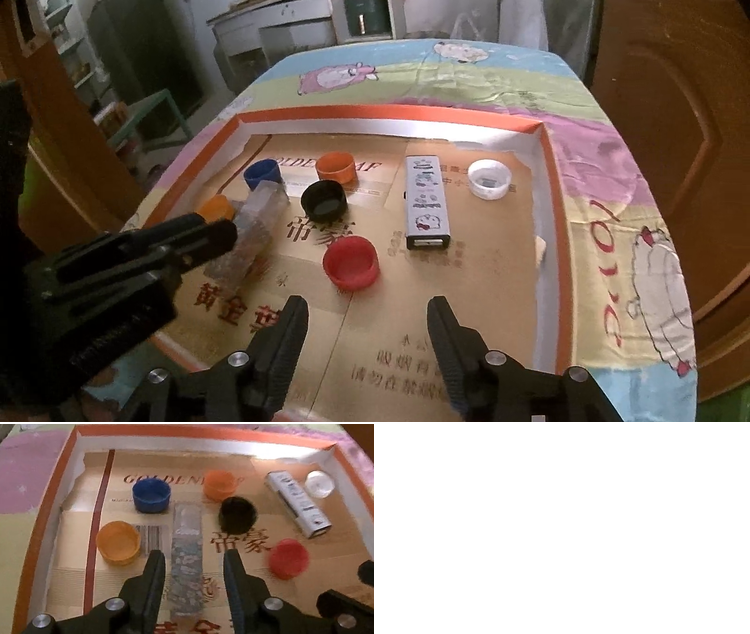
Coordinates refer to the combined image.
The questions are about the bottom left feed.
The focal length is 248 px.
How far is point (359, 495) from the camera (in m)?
0.228
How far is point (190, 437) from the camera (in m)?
0.245
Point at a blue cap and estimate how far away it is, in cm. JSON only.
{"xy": [152, 495], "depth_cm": 19.4}
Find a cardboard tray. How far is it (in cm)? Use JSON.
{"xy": [54, 494], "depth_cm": 17.1}
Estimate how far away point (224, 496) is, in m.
0.209
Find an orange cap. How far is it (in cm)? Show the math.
Pixel: (219, 483)
Edges: (204, 478), (233, 493)
Size in the image = √((233 − 204)² + (493 − 478)²) = 33 px
Physical size ≈ 2.9 cm
Depth = focal length × physical size / size in the image = 248 × 2.9 / 33 = 21.8 cm
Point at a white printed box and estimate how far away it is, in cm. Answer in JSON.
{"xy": [298, 504], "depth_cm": 20.7}
